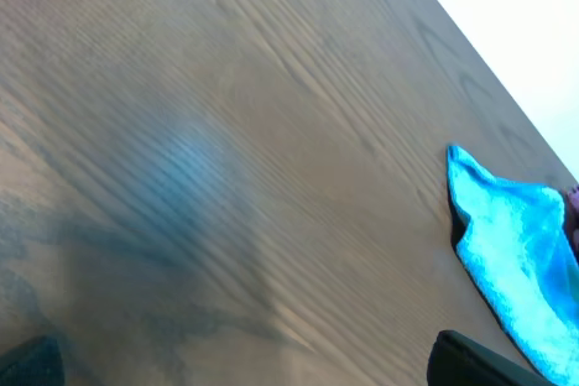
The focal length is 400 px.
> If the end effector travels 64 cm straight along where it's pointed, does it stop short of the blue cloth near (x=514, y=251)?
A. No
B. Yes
A. No
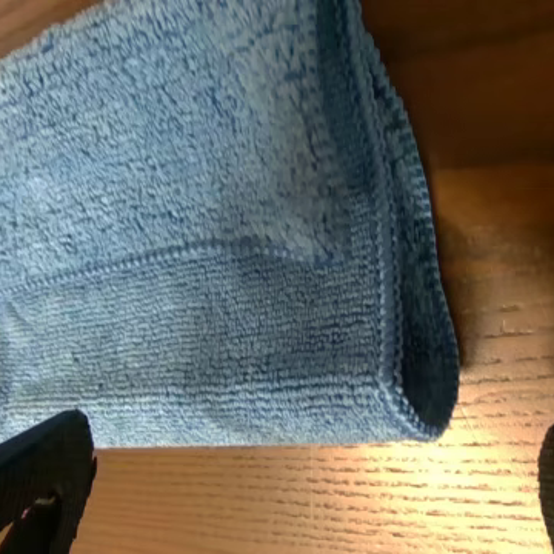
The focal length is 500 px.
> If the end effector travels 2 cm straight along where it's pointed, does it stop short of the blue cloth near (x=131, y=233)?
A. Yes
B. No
A. Yes
